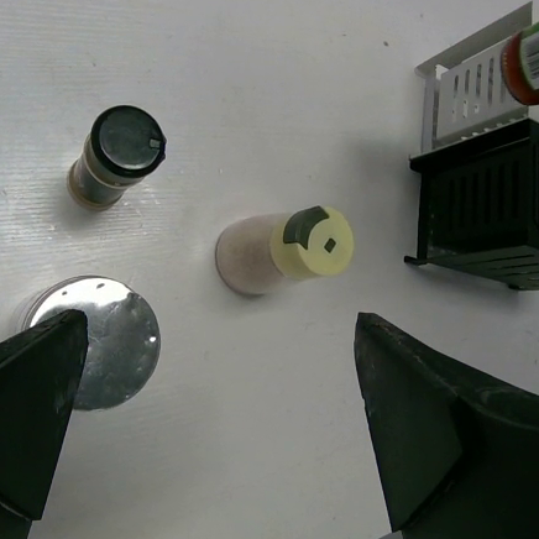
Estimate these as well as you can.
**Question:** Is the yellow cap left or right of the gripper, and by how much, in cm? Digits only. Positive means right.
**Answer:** 5.4

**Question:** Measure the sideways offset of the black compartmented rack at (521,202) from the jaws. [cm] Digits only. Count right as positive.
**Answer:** 23.6

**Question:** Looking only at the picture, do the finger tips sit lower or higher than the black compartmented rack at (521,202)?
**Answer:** lower

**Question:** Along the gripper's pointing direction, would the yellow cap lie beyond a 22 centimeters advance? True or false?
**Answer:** false

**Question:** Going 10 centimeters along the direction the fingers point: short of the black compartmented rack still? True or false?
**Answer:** true

